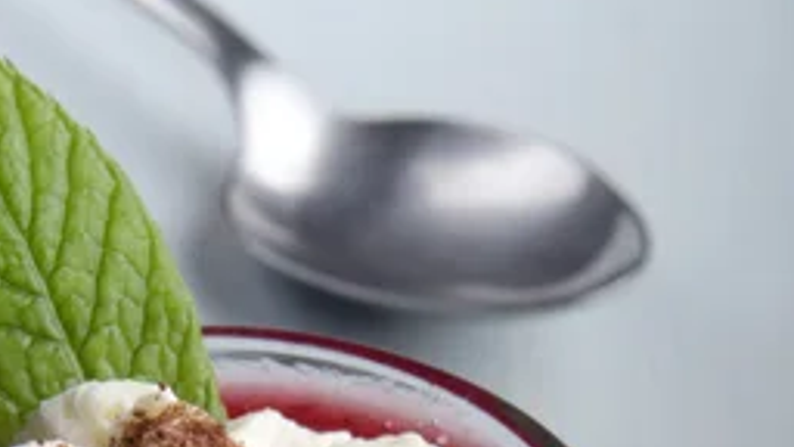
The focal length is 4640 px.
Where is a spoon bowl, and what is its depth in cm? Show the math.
Pixel: (420, 206)
Opposite edges: (234, 169), (643, 256)
Size in the image = √((643 - 234)² + (256 - 169)²) = 418 px
Actual size ≈ 4.7 cm
Distance = focal length · actual size / size in the image = 4640 · 4.7 / 418 = 52.2 cm
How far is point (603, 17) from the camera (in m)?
0.573
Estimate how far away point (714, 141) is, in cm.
54.7
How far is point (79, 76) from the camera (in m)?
0.555
